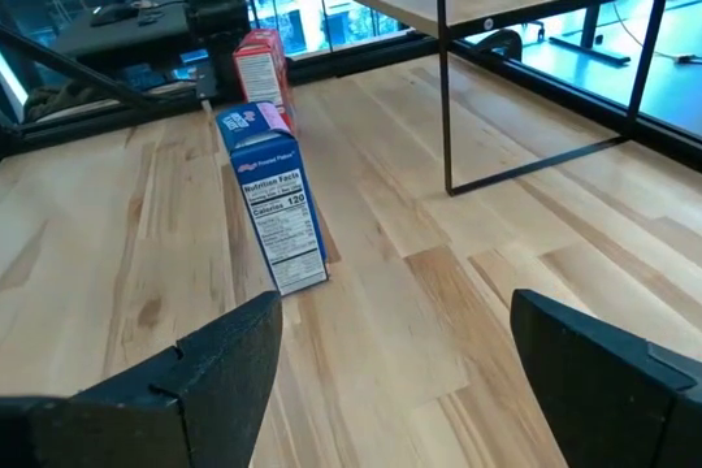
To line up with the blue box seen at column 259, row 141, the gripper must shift left.
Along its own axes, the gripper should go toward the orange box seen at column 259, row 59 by 0.12 meters to the left and 0.07 meters up.
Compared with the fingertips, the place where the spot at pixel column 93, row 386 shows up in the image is lower.
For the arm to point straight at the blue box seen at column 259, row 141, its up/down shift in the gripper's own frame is 0.02 meters up.
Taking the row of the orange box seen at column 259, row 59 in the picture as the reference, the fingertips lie below it.
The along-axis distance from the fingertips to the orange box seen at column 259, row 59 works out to 0.38 meters.
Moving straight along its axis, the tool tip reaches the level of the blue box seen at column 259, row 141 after 0.15 meters.
